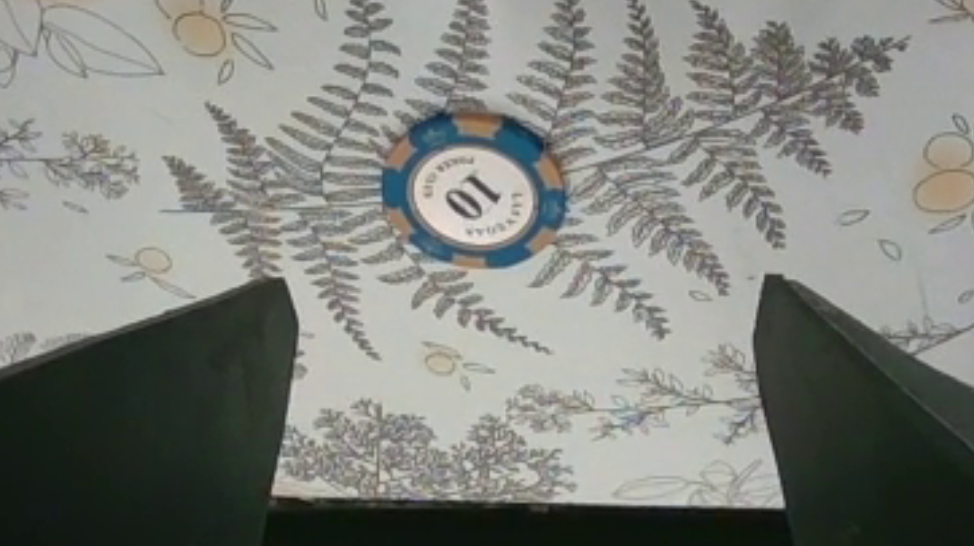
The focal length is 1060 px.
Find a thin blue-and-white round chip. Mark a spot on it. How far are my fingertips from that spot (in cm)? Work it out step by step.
Where the fingertips would meet: pixel (521, 308), depth ≈ 14.9 cm
Thin blue-and-white round chip: pixel (472, 186), depth ≈ 22.5 cm
Ahead = object depth − fingertip depth = 22.5 − 14.9 = 7.6 cm
Right of the fingertips ≈ -1.1 cm
Down from the fingertips ≈ -1.7 cm
Distance = √(ahead² + right² + down²) = √(7.6² + (-1.1)² + (-1.7)²) = 7.9 cm
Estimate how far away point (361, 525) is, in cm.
30.7
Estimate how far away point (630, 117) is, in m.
0.214
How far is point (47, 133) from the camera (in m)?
0.233
